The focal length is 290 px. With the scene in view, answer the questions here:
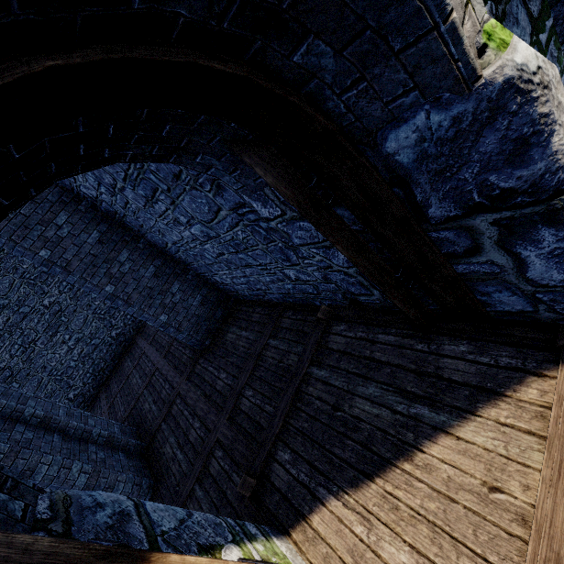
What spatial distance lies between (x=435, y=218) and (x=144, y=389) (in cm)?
1128

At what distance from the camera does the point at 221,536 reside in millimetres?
2560

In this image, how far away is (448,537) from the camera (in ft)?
7.23

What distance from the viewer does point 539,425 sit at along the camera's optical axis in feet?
7.18

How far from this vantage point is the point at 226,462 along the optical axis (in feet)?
17.2

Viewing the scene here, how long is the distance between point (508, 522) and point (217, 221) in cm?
431

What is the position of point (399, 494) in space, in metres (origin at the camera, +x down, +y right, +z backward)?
(1.87, 1.03, -2.59)

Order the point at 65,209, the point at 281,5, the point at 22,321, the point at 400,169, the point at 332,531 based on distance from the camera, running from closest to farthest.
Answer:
1. the point at 281,5
2. the point at 400,169
3. the point at 332,531
4. the point at 65,209
5. the point at 22,321

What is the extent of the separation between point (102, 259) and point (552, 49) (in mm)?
8179

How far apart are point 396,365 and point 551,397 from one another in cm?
131

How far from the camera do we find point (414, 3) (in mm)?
1068

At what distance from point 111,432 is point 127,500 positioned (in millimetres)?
7037

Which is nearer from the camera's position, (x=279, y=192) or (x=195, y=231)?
(x=279, y=192)

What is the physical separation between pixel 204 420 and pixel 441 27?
23.6 feet

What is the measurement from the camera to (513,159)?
1457mm

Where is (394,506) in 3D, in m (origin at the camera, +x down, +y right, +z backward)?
(1.96, 0.98, -2.56)

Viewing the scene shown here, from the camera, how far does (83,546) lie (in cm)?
149

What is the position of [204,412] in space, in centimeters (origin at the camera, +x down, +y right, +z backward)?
(296, -176, -666)

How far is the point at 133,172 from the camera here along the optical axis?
4.26m

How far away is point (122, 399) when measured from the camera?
1178cm

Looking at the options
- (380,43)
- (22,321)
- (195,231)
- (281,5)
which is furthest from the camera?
(22,321)

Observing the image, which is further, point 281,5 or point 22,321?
point 22,321

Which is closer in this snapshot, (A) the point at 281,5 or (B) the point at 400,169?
(A) the point at 281,5
